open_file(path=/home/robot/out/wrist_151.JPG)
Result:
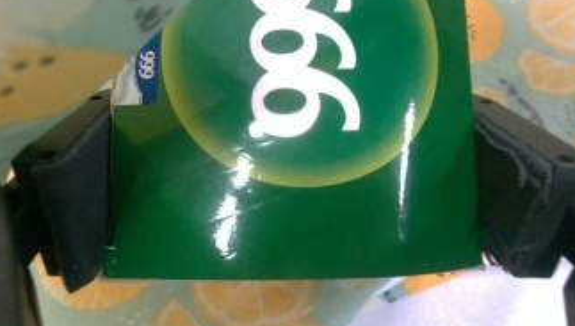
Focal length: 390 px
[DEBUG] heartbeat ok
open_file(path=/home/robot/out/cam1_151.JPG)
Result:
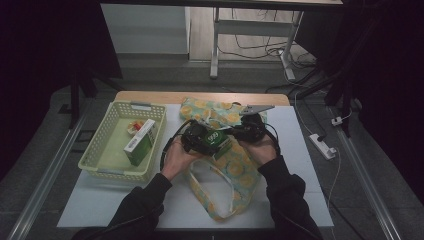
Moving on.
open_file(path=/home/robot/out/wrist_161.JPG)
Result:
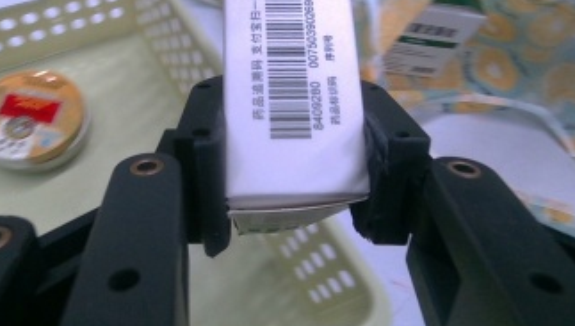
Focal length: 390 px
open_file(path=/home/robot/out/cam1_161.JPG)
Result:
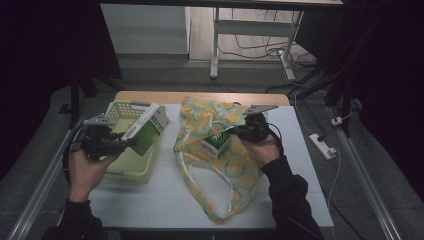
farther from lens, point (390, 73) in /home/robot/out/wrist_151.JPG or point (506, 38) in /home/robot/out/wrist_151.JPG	point (506, 38) in /home/robot/out/wrist_151.JPG
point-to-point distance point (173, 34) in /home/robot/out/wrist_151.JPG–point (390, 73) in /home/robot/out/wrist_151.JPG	3.9 cm
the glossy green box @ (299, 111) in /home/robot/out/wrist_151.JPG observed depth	6.6 cm
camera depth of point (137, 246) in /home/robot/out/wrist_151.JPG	6.4 cm
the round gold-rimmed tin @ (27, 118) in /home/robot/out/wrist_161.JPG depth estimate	23.2 cm
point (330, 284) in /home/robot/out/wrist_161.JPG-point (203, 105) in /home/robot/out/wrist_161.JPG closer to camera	point (203, 105) in /home/robot/out/wrist_161.JPG
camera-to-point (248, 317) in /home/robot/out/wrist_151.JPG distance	14.4 cm
